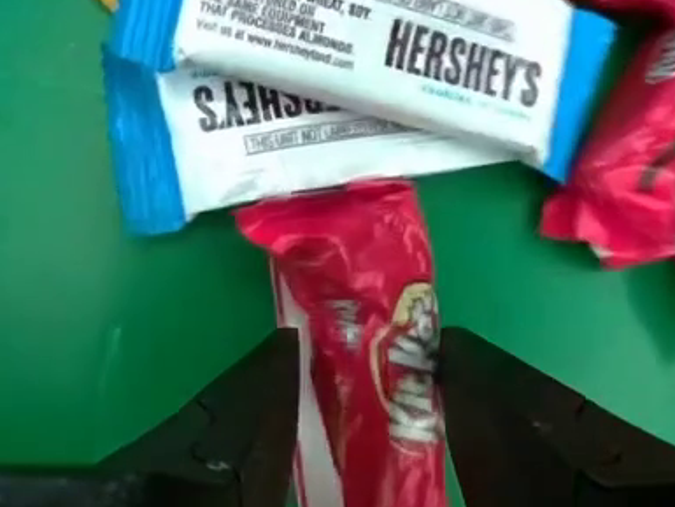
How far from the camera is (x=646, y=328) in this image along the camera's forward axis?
13.6 cm

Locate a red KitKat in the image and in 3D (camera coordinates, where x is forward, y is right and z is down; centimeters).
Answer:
(369, 357), at (10.3, 0.5, 1.9)

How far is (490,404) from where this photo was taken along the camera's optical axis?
80 millimetres

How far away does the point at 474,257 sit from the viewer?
125 millimetres

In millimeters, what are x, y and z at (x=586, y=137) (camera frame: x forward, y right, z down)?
(121, 51, -24)

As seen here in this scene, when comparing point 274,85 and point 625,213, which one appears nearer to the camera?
point 274,85

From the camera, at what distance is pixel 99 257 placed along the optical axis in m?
0.106

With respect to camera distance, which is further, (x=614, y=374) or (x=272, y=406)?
(x=614, y=374)

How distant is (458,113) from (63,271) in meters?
0.079

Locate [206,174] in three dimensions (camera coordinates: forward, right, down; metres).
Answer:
(0.099, -0.023, -0.014)

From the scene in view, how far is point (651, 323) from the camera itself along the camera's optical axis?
136 millimetres

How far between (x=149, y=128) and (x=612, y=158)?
8.9 cm

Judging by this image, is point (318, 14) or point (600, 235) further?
point (600, 235)

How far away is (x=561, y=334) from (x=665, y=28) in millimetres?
67

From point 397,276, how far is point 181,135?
0.046 meters

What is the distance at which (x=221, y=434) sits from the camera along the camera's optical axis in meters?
0.064

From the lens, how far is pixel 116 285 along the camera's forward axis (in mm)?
107

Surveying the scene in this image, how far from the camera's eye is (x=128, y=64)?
0.094 m
